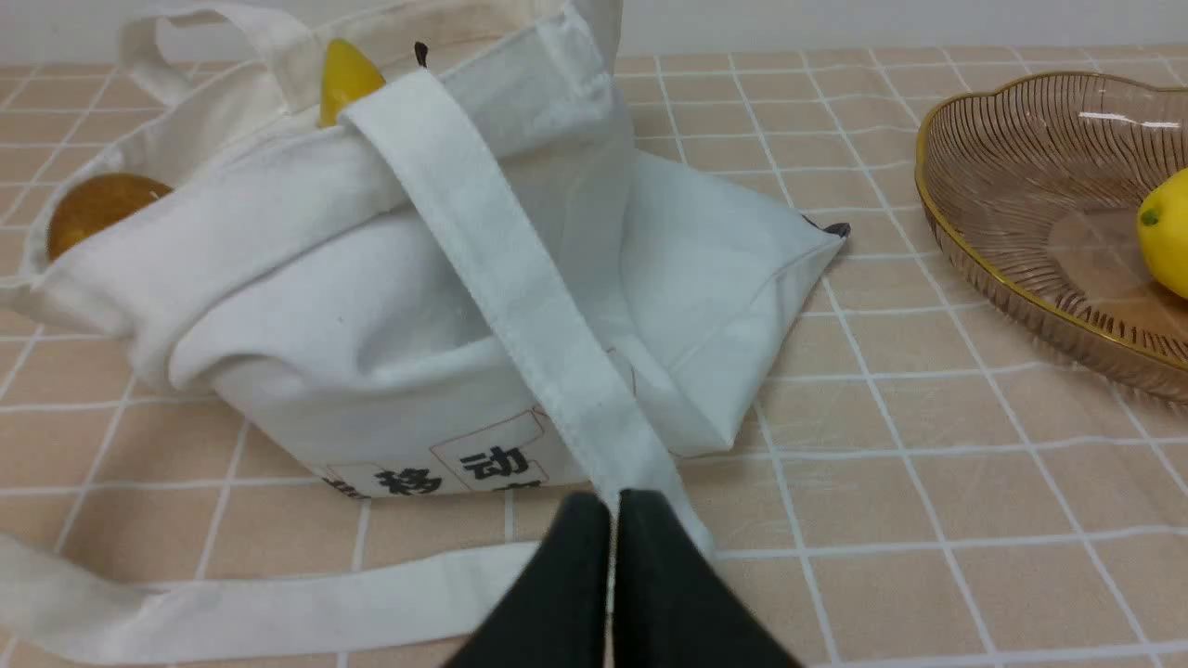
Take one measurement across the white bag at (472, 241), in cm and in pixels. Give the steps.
Actual size ≈ 23.6 cm
Edge pixels: (169, 109), (766, 370)
Size in the image = √((766 − 169)² + (370 − 109)²) = 652 px
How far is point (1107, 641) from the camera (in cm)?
24.5
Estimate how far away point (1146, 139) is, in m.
0.44
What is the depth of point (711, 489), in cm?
27.9
